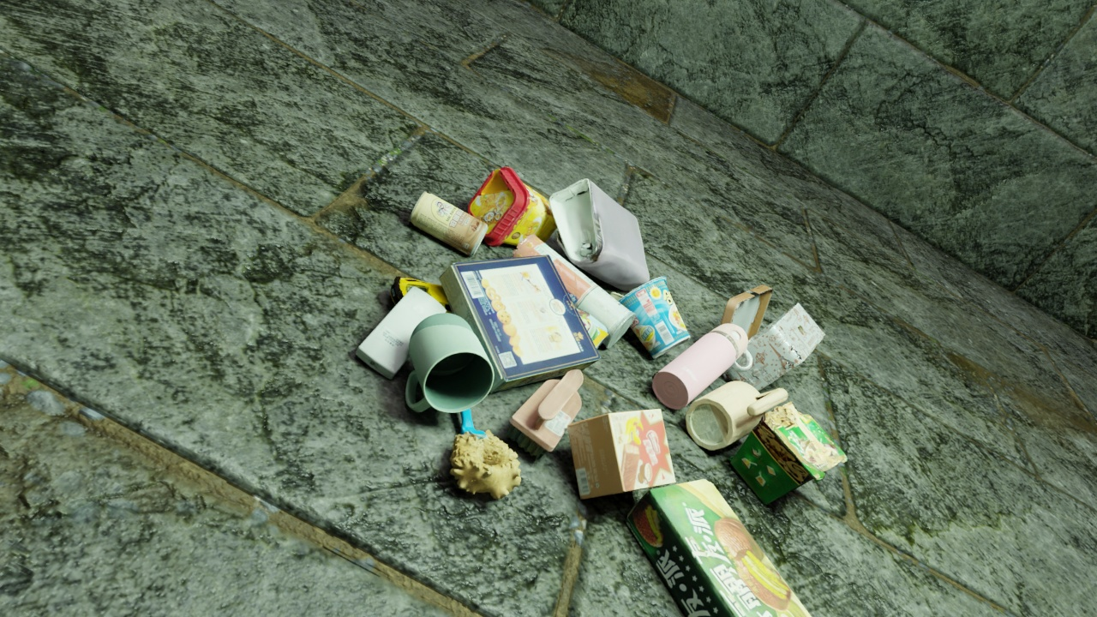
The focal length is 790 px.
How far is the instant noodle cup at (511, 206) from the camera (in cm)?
135.1
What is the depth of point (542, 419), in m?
0.967
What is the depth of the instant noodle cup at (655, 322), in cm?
128.9
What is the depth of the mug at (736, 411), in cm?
116.5
